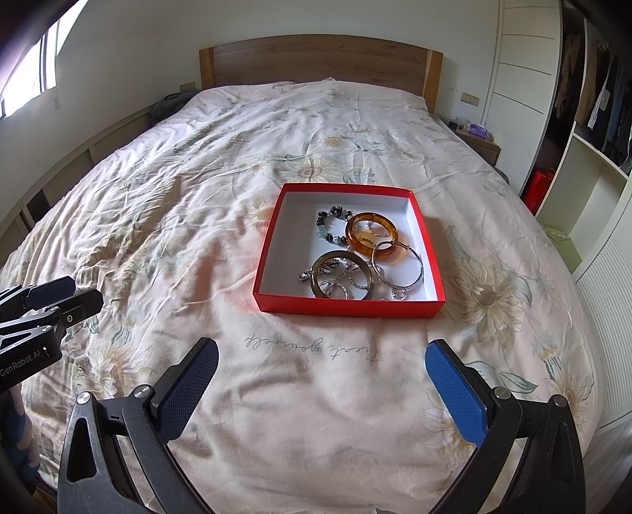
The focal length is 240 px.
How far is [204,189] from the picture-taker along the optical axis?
0.42 metres

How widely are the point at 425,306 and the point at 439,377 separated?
0.543 ft

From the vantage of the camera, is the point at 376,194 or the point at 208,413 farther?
the point at 376,194

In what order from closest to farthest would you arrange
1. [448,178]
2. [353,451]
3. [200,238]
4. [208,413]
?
[353,451] → [208,413] → [200,238] → [448,178]

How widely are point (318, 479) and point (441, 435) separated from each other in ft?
0.37

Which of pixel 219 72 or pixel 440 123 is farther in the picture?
pixel 219 72

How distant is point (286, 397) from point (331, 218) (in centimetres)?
25.9

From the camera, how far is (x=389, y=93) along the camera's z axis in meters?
1.15

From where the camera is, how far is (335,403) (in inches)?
7.61

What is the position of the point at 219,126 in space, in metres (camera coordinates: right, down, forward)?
(-0.391, -0.543, 0.753)

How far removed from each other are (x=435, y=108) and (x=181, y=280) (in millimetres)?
2107

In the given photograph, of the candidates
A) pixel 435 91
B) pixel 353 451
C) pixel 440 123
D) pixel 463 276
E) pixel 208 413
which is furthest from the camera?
pixel 435 91

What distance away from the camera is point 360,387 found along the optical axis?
8.03 inches

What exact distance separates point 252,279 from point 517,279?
0.39m

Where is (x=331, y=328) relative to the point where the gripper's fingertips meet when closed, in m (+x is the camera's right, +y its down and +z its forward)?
(0.009, 0.025, 0.120)

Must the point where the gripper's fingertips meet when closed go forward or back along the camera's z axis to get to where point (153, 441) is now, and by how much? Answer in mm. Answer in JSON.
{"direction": "back", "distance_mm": 91}

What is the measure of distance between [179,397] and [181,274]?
0.27 metres

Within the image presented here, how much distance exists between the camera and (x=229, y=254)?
32.1 cm

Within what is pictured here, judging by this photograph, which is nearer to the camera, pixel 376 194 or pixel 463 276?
pixel 463 276

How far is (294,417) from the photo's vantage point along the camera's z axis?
0.18 m

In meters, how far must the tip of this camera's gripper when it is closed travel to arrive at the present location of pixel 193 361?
0.07

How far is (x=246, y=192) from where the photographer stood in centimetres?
41.3

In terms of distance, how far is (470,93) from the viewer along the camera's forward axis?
4.346 ft

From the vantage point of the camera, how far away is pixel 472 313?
263 millimetres

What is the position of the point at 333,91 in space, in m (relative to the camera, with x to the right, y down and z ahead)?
(0.068, -1.004, 1.105)

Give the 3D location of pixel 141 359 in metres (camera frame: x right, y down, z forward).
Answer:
(-0.194, 0.097, 0.196)

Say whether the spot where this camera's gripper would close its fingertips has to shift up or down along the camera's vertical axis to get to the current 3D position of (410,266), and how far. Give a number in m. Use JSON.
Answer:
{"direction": "up", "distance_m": 0.040}
